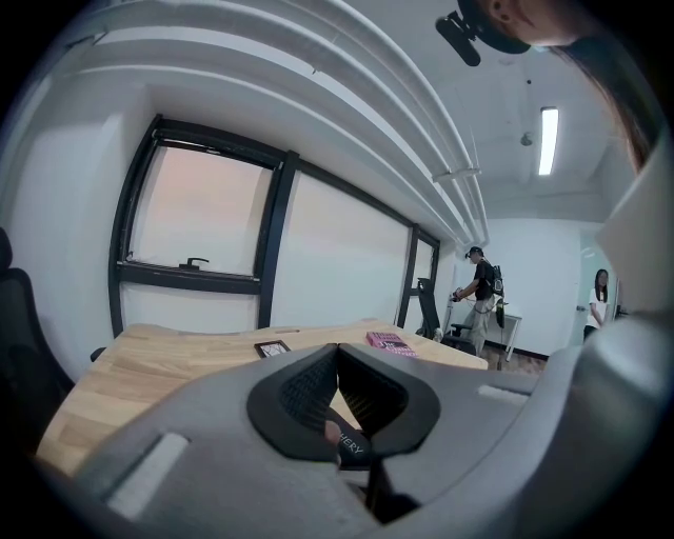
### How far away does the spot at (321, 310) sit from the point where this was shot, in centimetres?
Roughly 126.2 cm from the viewpoint.

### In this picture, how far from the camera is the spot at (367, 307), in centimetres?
Roughly 160.8 cm.

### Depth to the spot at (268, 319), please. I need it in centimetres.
That's 93.0 cm.

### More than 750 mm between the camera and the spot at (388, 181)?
Yes.

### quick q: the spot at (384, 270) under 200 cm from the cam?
Yes.

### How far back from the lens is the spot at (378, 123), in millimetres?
I'd say 818 mm.

